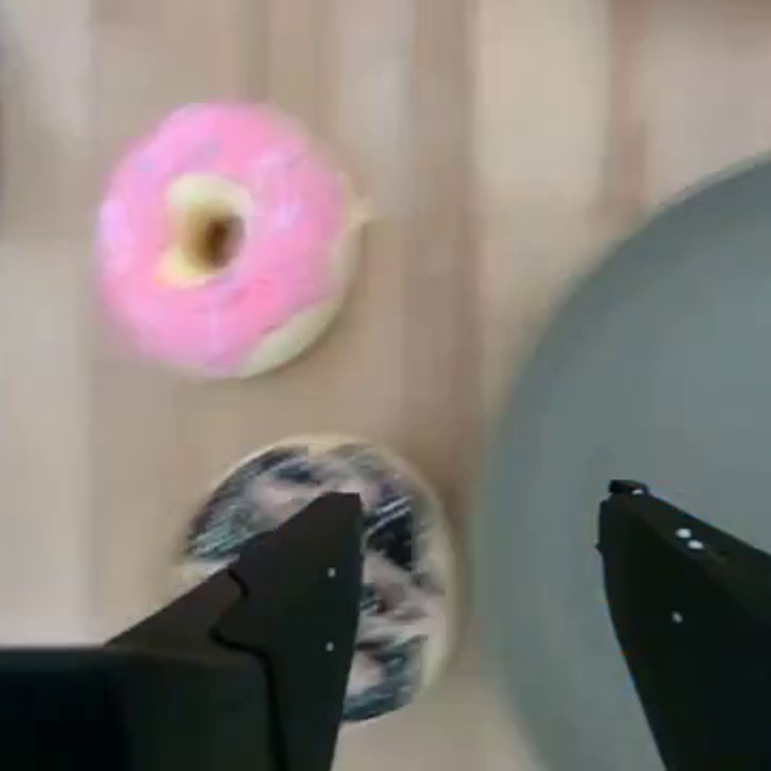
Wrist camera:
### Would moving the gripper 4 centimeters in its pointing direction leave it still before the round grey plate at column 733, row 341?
Yes.

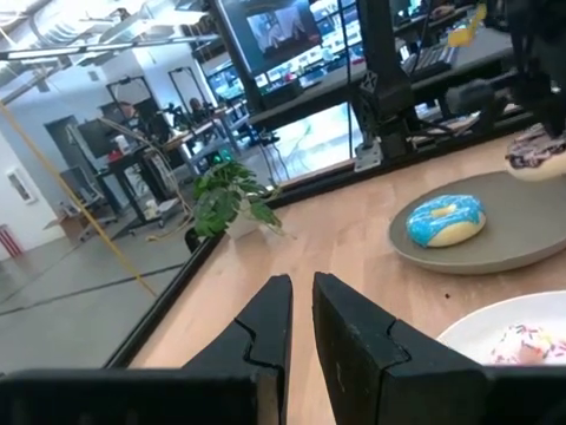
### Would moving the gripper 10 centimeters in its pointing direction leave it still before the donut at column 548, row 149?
Yes.

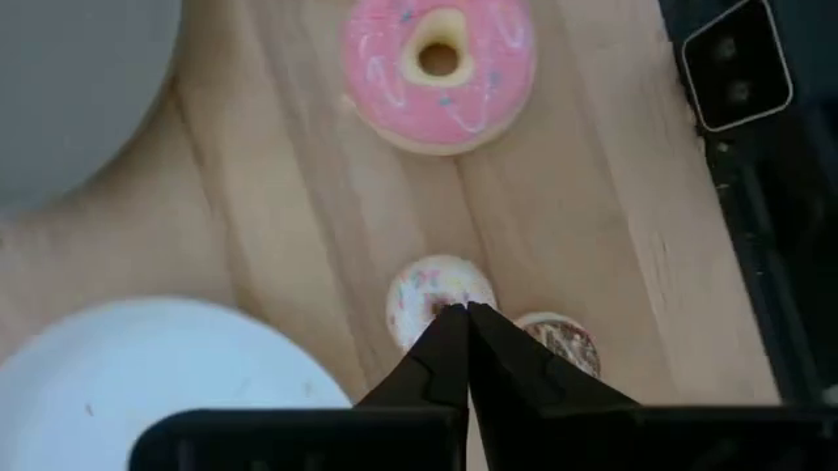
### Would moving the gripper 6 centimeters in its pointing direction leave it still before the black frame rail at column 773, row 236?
Yes.

